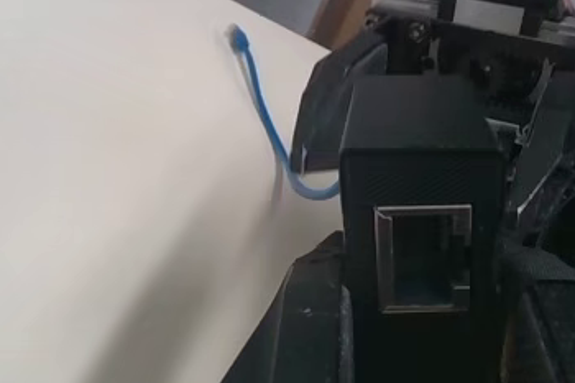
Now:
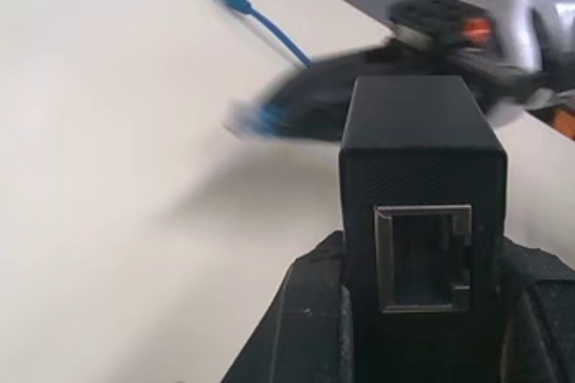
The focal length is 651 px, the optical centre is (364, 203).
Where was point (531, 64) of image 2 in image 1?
moved
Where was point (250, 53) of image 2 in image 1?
[129, 61]
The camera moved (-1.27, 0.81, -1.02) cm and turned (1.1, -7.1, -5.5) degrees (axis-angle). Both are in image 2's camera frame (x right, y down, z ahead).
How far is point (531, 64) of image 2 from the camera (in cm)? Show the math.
Same point in image 1: it moved, so can't triangulate
Depth ~ 28.5 cm
